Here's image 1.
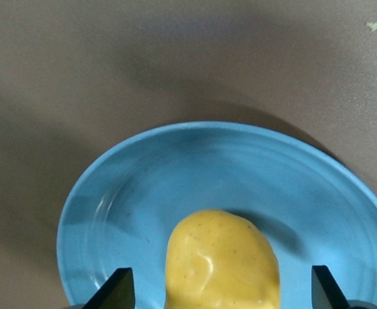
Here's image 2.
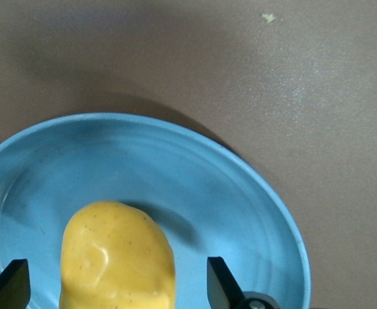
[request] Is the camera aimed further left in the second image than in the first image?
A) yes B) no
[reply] B
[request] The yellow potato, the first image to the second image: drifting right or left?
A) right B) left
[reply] B
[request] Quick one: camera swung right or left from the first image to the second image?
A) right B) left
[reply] A
